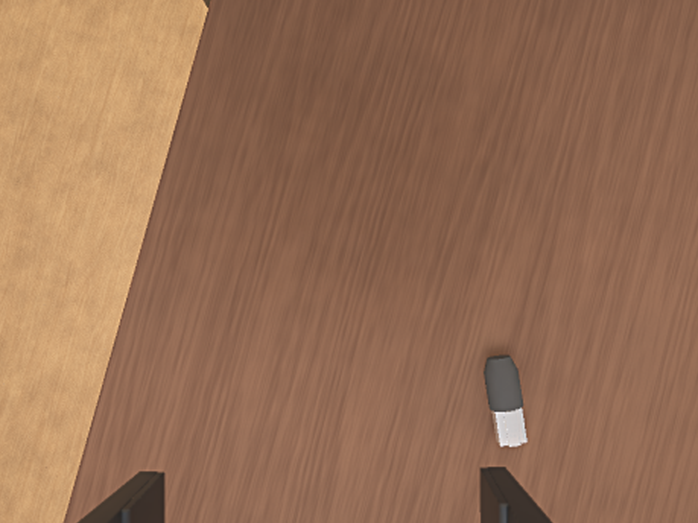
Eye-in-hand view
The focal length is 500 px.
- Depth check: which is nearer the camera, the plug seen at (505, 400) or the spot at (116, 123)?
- the plug seen at (505, 400)
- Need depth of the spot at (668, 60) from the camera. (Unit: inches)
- ~8.8 inches
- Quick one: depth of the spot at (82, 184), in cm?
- ~106.0 centimetres
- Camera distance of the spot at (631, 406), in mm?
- ~221 millimetres
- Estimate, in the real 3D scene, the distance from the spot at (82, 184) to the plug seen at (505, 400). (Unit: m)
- ~1.069 metres
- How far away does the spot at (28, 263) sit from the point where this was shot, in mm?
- ~1061 millimetres
